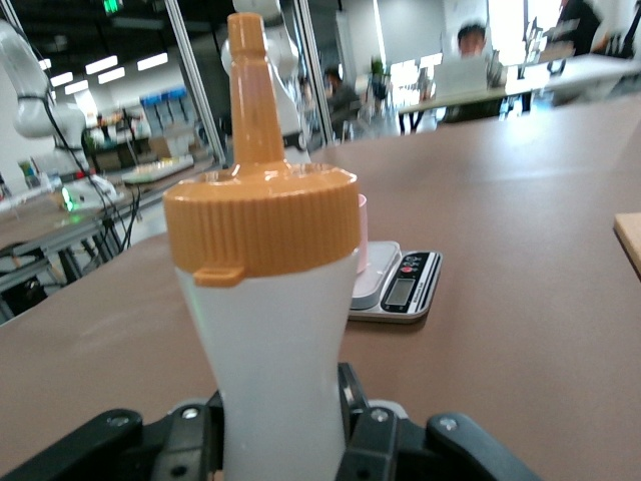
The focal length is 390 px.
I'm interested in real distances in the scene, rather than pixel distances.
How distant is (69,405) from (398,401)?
337 mm

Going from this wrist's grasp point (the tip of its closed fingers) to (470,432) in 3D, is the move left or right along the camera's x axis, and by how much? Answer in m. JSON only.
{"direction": "right", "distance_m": 0.051}

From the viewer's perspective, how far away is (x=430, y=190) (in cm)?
80.6

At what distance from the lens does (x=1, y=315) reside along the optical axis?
1.228 m

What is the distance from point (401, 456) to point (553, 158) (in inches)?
35.80

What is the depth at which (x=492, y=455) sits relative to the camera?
0.096m

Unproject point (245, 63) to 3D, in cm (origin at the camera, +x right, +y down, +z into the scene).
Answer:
(-1.9, -4.4, 9.6)

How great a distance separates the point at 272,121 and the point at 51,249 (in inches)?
59.35

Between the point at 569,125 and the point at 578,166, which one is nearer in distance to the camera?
the point at 578,166

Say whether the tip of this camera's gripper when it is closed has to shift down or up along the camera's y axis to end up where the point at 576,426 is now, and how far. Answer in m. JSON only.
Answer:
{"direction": "down", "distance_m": 0.066}

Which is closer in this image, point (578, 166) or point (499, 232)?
point (499, 232)

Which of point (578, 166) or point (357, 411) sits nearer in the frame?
point (357, 411)

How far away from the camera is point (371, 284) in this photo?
0.430m

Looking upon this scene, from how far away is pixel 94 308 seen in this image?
60.7 centimetres

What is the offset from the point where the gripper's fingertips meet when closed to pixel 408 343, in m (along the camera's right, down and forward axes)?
(0.094, 0.039, 0.215)

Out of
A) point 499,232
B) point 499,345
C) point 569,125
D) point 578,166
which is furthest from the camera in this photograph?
point 569,125

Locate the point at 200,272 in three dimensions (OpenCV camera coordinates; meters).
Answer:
(-0.026, 0.006, 0.082)

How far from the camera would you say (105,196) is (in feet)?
4.980

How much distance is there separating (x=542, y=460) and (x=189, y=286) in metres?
0.267

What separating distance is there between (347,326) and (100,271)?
0.578 metres

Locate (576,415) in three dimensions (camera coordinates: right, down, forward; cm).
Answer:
(17.8, 12.2, 26.9)

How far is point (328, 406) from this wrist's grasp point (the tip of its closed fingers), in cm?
6.2

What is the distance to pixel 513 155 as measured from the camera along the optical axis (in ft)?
3.007

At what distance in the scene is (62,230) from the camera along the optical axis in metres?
1.333

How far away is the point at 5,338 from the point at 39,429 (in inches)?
11.35

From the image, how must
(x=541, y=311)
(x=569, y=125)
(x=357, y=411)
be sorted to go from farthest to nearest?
1. (x=569, y=125)
2. (x=541, y=311)
3. (x=357, y=411)

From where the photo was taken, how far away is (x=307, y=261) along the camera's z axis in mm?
83
